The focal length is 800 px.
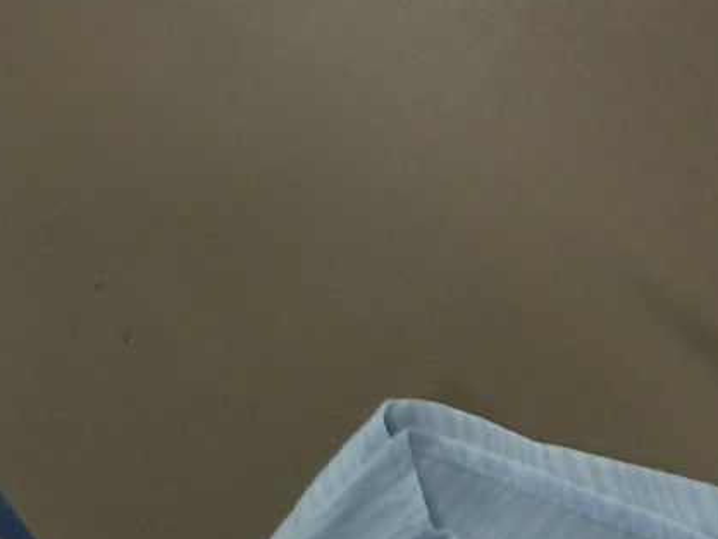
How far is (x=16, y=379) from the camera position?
0.263 metres

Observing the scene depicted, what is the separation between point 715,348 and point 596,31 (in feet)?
0.301

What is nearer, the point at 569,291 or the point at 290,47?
the point at 569,291

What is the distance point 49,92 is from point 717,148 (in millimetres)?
212

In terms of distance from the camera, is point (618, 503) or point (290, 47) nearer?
point (618, 503)

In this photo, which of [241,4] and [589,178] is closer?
[589,178]

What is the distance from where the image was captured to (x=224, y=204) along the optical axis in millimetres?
249

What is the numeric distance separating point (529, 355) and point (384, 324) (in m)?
0.042

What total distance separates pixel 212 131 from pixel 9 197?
0.075 metres

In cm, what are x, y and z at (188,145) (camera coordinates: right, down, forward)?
(-5.4, -4.0, 25.5)

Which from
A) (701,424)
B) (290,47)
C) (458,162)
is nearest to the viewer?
(701,424)

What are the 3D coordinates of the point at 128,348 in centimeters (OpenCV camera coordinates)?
(-7.2, 2.5, 25.4)

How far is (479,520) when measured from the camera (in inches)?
8.39

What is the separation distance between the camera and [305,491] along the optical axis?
23.0cm

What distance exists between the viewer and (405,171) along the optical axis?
0.765ft

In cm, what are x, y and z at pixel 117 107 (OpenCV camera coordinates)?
(-7.9, -5.3, 26.4)

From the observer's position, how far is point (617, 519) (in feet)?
0.662

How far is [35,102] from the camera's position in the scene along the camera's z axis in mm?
274

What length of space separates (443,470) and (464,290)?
1.97 inches

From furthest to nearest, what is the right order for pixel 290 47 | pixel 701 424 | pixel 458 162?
pixel 290 47
pixel 458 162
pixel 701 424

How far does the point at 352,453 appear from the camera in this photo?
226mm

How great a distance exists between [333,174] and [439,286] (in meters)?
0.048

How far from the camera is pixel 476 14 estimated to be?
232 mm
